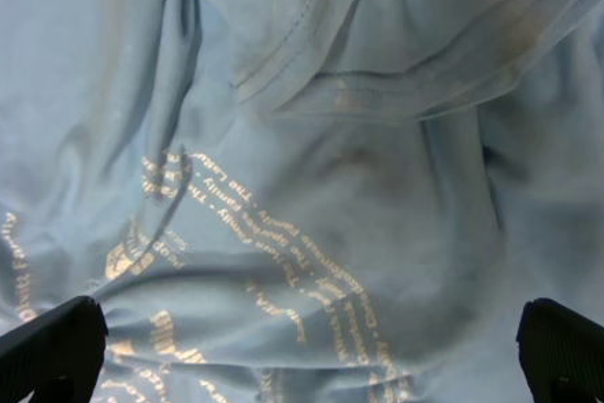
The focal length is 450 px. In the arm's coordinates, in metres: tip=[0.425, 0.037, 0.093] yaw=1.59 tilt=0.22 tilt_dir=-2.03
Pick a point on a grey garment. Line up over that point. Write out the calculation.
Grey garment: at (312, 254)
Going straight down, the gripper lands at: (359, 167)
Error right in the image: about -0.020 m
Error up in the image: about -0.045 m
Image right, in the arm's axes = (cos(yaw), sin(yaw)) = (cos(1.59), sin(1.59)) = (-0.019, 1.000)
Image up, in the arm's axes = (-sin(yaw), cos(yaw)) = (-1.000, -0.019)
Move = error right * image right + error up * image up = -0.020 * (-0.019, 1.000) + (-0.045) * (-1.000, -0.019) = (0.045, -0.019) m
Target = tip + move = (0.425, 0.037) + (0.045, -0.019) = (0.470, 0.018) m
Length of the move = sqrt(0.045^2 + (-0.019)^2) = 0.049 m
Already lined up (within 0.02 m)? 0.049 >= 0.02, so no
